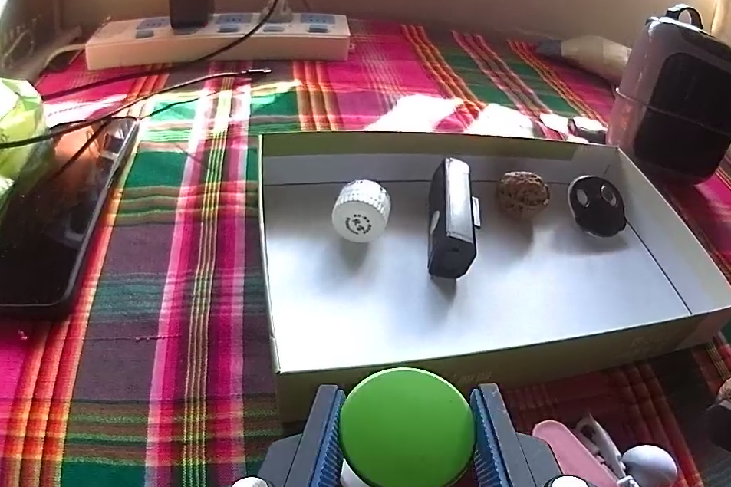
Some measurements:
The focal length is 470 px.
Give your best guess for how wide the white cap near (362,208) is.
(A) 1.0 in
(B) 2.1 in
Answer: A
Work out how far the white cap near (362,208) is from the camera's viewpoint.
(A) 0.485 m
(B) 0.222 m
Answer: B
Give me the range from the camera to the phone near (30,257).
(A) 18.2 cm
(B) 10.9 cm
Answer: A
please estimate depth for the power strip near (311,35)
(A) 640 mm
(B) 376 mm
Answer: B
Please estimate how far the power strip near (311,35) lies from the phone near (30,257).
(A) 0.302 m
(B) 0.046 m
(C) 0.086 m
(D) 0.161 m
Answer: A
